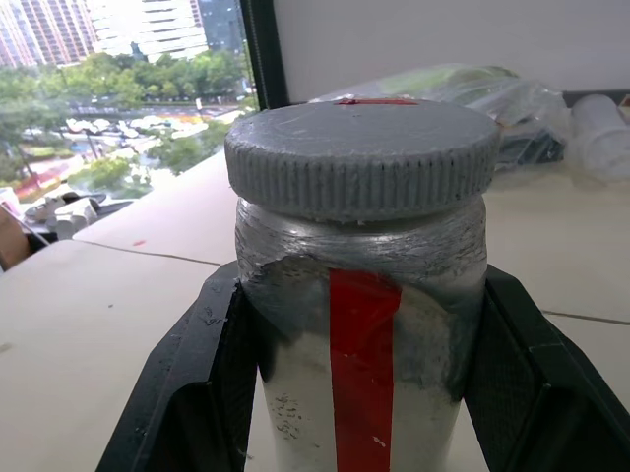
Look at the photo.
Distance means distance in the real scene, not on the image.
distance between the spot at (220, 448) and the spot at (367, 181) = 5 cm.
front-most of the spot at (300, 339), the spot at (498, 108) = The spot at (300, 339).
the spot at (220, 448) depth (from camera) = 7 cm.
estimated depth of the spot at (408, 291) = 6 cm.
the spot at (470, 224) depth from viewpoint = 6 cm.
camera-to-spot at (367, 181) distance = 5 cm.
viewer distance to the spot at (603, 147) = 26 cm.
